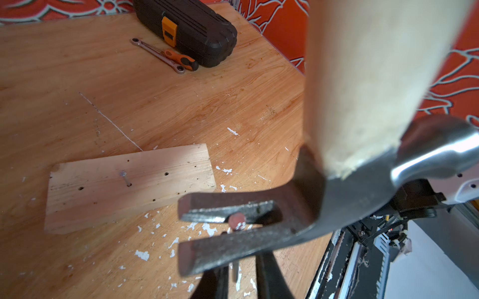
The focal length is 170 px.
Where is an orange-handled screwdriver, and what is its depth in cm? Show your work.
Position in the image: (185, 60)
Edges: (165, 49), (197, 68)
Apparent size = sqrt((197 - 165)^2 + (68 - 49)^2) = 37 px
Real size: about 8.8 cm
Distance = focal length * real size / apparent size = 170 * 8.8 / 37 = 40.4 cm
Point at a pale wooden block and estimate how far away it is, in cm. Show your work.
Position in the image: (90, 198)
Edges: (117, 155), (132, 215)
Apparent size = sqrt((132 - 117)^2 + (215 - 155)^2) = 62 px
Real size: about 8.3 cm
Distance = focal length * real size / apparent size = 170 * 8.3 / 62 = 22.8 cm
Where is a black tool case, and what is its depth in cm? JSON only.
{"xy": [193, 29], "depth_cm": 40.3}
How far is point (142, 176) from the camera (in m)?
0.246
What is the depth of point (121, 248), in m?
0.232
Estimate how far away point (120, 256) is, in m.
0.228
